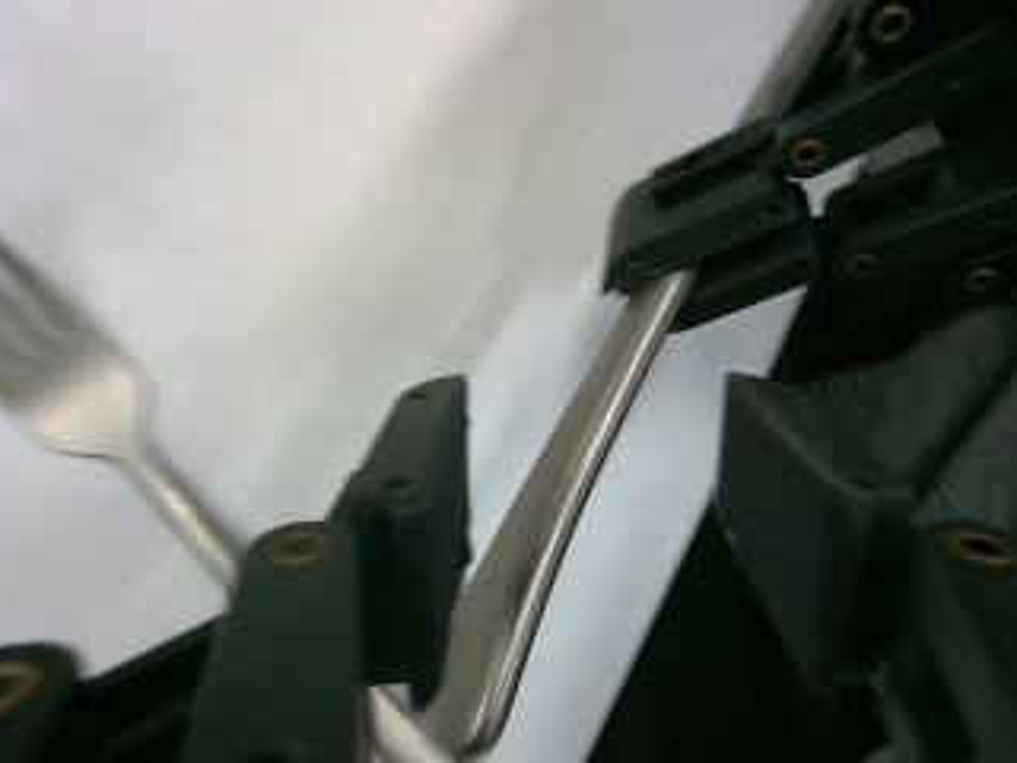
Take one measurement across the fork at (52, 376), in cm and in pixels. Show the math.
Actual span ≈ 2.3 cm
Endpoints: (17, 417), (95, 329)
Span in pixels = sqrt((95 - 17)^2 + (417 - 329)^2) = 118 px
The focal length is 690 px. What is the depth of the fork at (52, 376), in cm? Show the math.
Distance = focal length * actual span / span in pixels = 690 * 2.3 / 118 = 13.4 cm
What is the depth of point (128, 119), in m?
0.158
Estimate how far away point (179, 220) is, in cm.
15.8
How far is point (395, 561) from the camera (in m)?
0.069
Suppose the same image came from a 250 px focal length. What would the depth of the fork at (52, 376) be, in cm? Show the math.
Distance = focal length * actual span / span in pixels = 250 * 2.3 / 118 = 4.9 cm
